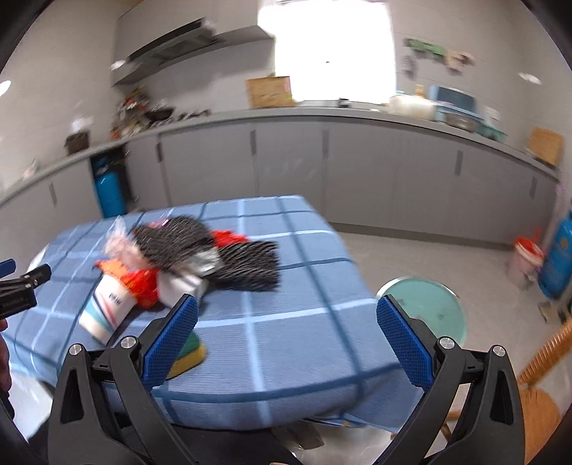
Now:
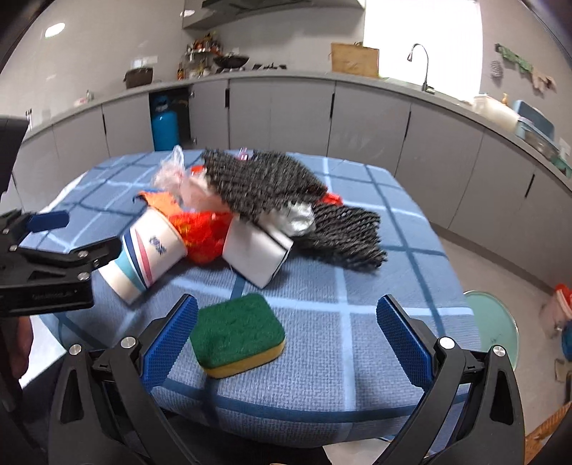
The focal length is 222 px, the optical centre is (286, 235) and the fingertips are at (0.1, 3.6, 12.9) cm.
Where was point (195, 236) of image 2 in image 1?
[138, 288]
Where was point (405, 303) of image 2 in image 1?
[304, 306]
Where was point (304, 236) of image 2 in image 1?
[213, 273]
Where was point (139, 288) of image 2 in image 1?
[110, 332]
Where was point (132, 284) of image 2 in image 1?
[105, 329]
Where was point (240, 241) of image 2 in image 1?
[166, 287]
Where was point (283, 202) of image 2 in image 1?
[187, 254]
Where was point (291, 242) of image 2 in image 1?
[199, 280]
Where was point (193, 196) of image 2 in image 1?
[131, 260]
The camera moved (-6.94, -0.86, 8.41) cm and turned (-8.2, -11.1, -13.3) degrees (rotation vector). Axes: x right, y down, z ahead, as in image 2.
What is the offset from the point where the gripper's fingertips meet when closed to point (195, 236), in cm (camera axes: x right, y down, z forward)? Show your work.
Same point in image 1: (138, 288)
Lens distortion: too large to triangulate
Depth ~ 19.9 cm
Right of the camera ~ -8.7 cm
Down from the camera ~ 0.1 cm
Offset = (right, down, depth) - fingertips = (-8.7, 0.1, 19.9) - (0.1, 3.6, 12.9) = (-8.8, -3.5, 7.0) cm
Between the fingers? no
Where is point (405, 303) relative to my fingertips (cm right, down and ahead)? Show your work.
Same point in image 1: (304, 306)
Lens distortion: too large to triangulate
Depth ~ 20.4 cm
Right of the camera ~ 12.8 cm
Down from the camera ~ 7.3 cm
Offset = (right, down, depth) - fingertips = (12.8, 7.3, 20.4) - (0.1, 3.6, 12.9) = (12.7, 3.7, 7.5) cm
Between the fingers? no
